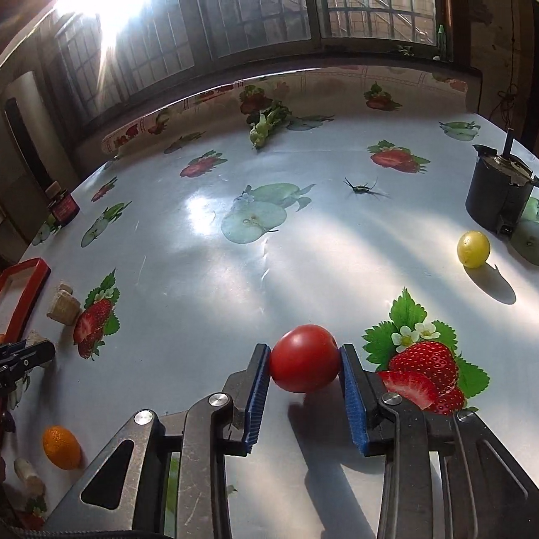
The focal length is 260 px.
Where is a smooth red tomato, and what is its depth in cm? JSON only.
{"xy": [305, 358], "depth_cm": 10.7}
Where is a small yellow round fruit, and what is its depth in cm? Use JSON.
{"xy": [472, 248], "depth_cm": 14.8}
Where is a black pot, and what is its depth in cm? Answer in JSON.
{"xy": [496, 198], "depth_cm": 15.7}
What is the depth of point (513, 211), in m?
0.155
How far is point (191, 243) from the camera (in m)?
0.216
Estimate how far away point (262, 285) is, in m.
0.177
